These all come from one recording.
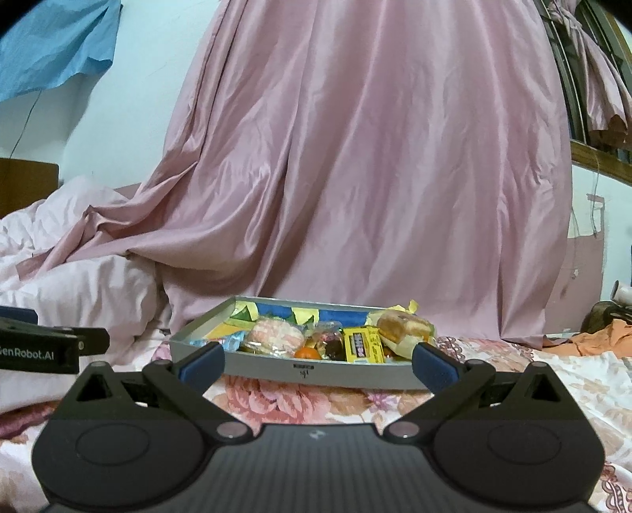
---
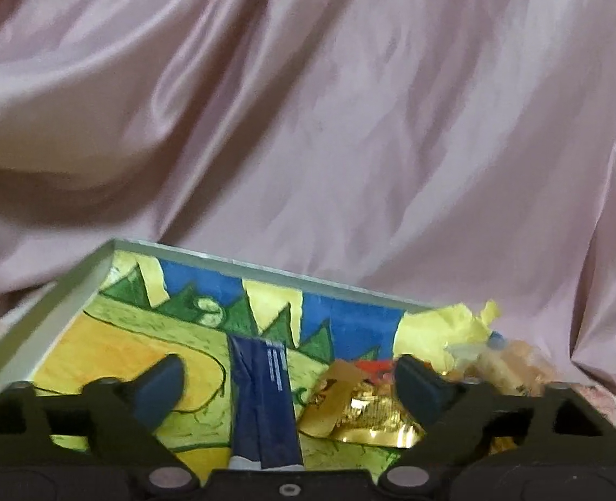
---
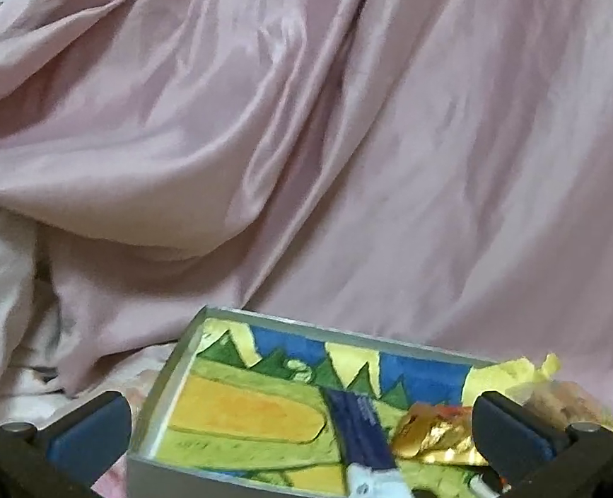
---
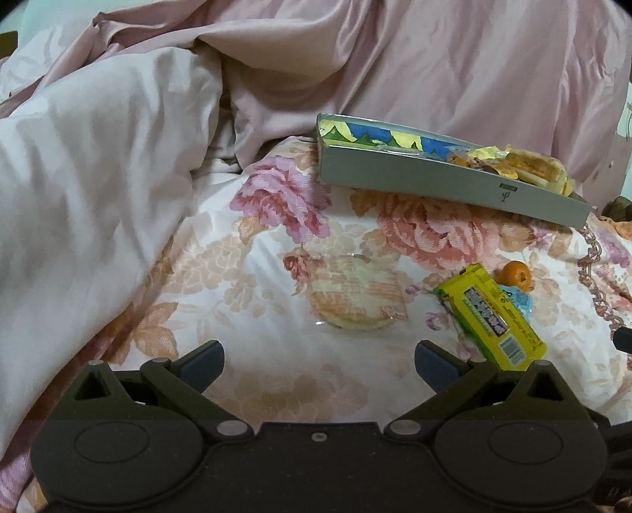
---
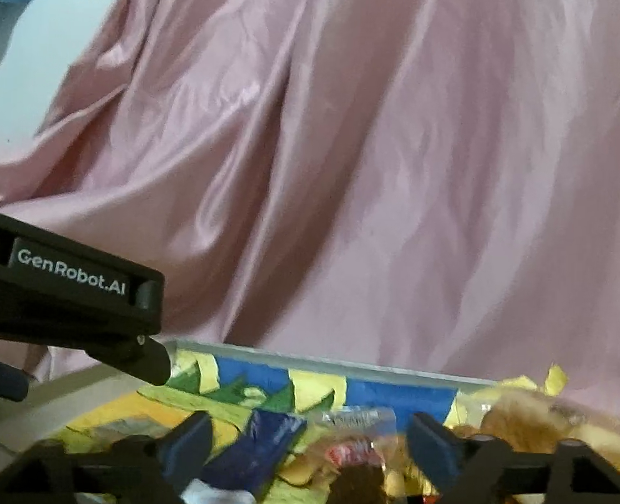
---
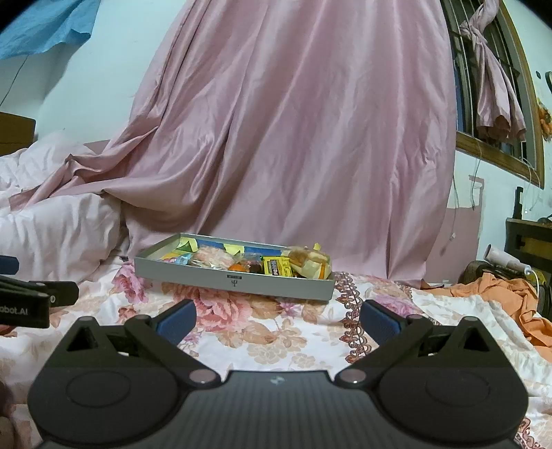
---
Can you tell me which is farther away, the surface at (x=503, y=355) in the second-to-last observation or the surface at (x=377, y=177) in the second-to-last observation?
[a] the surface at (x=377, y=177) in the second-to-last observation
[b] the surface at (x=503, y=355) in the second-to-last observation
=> a
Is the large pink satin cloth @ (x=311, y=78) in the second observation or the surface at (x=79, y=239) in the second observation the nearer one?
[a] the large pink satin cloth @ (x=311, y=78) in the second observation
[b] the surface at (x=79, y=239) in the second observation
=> b
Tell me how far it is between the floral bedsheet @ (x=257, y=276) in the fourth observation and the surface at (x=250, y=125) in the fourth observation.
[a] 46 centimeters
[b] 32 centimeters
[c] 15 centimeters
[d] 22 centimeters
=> d
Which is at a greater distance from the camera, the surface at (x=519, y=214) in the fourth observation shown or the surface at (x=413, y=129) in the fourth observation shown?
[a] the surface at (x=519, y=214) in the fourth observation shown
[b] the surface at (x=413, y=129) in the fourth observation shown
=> b
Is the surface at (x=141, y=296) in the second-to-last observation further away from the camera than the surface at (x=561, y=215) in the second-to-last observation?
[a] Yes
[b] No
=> b
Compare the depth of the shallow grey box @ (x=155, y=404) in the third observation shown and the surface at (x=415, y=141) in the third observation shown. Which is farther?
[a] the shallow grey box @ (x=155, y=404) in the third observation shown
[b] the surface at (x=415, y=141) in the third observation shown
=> b
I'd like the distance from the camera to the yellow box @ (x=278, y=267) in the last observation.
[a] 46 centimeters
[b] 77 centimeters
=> a
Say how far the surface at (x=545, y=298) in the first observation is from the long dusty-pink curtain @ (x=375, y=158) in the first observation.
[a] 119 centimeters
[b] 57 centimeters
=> b
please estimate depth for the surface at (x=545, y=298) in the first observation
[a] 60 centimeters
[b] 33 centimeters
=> a
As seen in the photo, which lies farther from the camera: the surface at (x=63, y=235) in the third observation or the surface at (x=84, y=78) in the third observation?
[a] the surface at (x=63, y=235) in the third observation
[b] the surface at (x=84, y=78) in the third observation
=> b
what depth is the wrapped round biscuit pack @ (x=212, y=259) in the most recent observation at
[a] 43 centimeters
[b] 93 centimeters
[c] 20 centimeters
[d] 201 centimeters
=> a
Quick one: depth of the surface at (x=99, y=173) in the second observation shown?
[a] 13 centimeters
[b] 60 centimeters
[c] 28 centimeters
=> c
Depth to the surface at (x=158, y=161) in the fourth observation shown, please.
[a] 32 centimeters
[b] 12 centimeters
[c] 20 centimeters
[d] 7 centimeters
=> c
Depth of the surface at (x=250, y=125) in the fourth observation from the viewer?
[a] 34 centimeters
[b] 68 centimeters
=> a
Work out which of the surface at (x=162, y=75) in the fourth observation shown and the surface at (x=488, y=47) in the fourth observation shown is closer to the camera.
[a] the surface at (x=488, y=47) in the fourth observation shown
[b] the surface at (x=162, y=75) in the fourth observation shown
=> b
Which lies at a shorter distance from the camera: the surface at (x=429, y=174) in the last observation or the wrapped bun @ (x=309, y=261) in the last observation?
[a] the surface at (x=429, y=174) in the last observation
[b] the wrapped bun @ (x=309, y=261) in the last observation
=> b
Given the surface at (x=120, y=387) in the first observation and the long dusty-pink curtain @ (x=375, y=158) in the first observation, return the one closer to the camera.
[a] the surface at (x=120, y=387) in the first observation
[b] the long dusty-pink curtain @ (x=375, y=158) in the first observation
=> a
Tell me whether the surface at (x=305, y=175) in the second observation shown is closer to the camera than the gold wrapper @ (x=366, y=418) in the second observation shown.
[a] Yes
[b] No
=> b
